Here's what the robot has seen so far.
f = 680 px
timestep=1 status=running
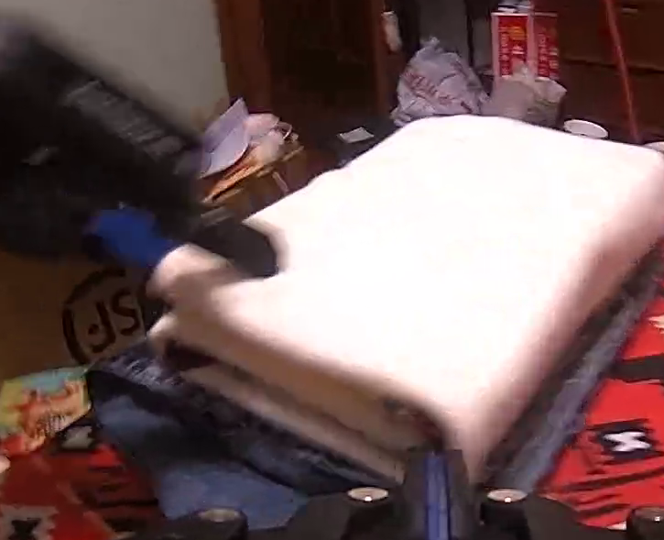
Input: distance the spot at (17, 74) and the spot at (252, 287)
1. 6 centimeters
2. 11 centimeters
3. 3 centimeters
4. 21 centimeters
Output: 2
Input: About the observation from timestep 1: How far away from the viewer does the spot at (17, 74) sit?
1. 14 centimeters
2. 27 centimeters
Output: 1
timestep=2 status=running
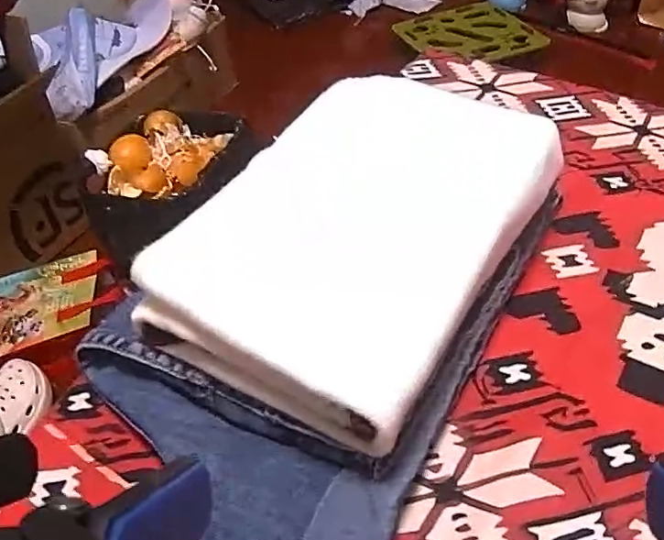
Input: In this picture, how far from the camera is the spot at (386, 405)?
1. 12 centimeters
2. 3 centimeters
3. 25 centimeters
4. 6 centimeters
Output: 3
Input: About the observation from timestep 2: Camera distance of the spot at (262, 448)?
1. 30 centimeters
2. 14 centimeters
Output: 1
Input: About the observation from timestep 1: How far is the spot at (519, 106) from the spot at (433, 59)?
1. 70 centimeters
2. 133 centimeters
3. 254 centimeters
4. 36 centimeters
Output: 4
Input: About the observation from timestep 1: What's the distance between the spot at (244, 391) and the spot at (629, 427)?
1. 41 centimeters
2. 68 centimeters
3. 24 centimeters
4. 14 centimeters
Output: 4
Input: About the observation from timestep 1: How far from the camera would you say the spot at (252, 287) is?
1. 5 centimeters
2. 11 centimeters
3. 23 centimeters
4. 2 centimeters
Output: 3
